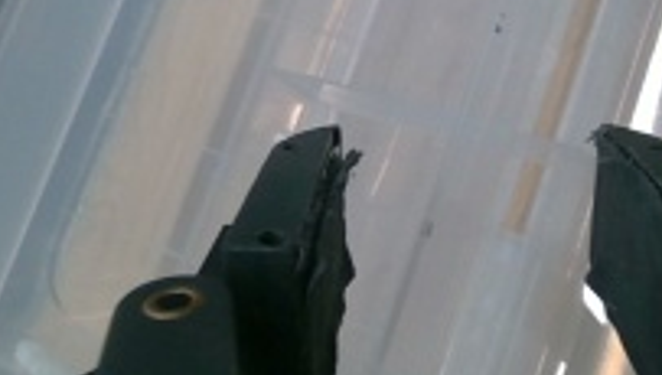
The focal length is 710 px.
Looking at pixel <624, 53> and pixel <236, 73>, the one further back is pixel <236, 73>.
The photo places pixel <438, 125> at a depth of 33 cm.
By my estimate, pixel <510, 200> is 30 cm from the camera.
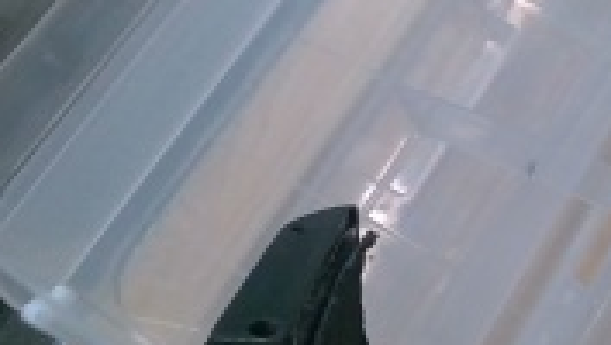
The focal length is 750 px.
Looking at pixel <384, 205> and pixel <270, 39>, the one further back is pixel <270, 39>.
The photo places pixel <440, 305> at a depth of 34 cm.
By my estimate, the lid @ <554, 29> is 39 cm from the camera.
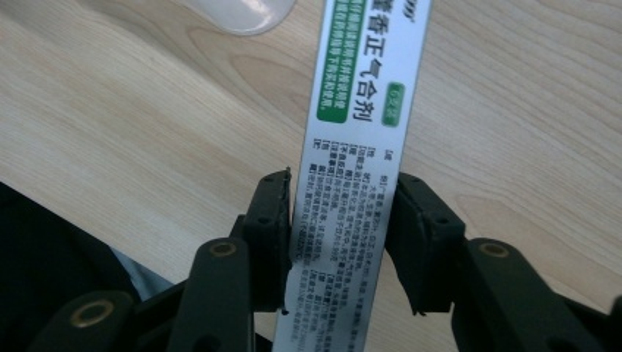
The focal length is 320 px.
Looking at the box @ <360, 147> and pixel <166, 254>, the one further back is pixel <166, 254>.
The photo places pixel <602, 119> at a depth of 17 cm.
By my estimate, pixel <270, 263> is 8 cm from the camera.
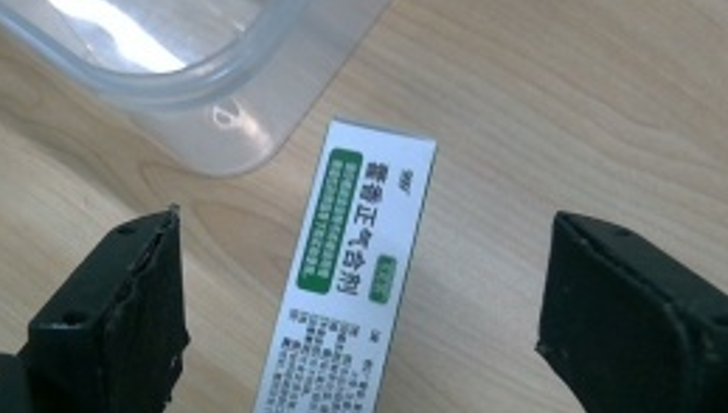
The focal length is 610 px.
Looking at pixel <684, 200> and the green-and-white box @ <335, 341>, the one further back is pixel <684, 200>.
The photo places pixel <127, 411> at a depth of 7 cm.
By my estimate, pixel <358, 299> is 14 cm from the camera.
